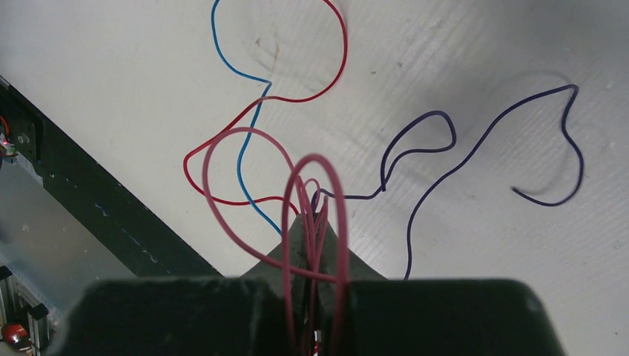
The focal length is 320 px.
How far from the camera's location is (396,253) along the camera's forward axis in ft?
0.779

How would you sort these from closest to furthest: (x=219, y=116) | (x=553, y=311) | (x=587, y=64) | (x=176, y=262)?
(x=587, y=64)
(x=553, y=311)
(x=219, y=116)
(x=176, y=262)

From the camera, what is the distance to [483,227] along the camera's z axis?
0.662ft

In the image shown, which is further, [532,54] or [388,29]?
[388,29]

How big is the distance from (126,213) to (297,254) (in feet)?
1.216

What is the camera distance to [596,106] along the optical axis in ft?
0.511

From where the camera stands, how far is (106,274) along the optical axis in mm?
479

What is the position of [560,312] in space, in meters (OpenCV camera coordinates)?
(0.159, 0.086, 0.200)

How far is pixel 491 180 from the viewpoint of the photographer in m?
0.190

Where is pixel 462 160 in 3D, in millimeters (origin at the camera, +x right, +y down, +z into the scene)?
(92, -11, 193)

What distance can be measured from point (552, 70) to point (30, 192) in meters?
0.658

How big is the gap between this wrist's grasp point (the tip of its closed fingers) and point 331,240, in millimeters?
47

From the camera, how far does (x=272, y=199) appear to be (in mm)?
273

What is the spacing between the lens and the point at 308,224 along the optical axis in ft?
0.403

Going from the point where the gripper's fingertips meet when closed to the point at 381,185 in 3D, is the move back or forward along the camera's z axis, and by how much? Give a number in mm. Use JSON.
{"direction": "forward", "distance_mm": 73}

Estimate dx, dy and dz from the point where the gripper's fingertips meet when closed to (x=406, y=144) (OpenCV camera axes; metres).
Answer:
(0.062, -0.040, 0.055)

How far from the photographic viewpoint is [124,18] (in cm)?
27.2

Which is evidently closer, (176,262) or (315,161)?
(315,161)

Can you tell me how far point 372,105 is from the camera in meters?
0.206

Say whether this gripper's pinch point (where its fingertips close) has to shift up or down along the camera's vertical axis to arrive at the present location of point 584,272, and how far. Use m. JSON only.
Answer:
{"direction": "down", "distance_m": 0.038}

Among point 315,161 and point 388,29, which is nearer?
point 388,29

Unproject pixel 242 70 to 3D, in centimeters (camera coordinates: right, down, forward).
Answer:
(-5.2, -8.2, 23.9)

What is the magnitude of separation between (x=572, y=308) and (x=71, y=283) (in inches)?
27.47

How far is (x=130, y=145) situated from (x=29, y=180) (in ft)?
0.921

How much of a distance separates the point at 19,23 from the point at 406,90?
1.361 ft

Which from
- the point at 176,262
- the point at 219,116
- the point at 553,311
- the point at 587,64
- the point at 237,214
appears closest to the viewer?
the point at 587,64

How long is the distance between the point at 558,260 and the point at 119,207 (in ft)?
1.424
